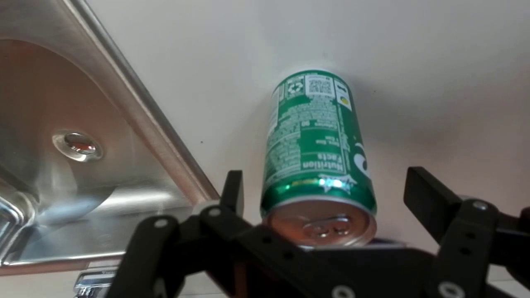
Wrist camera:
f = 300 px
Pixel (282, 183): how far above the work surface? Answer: 3.6 in
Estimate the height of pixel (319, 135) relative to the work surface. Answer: 2.6 in
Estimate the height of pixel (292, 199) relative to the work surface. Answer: 4.0 in
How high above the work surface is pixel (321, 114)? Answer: 1.9 in
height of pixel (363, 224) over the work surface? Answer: 4.0 in
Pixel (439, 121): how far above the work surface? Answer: 0.0 in
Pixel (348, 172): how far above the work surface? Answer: 3.4 in
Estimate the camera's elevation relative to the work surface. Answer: 7.0 in
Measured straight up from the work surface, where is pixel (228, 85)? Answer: 0.0 in
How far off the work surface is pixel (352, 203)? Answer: 4.0 in
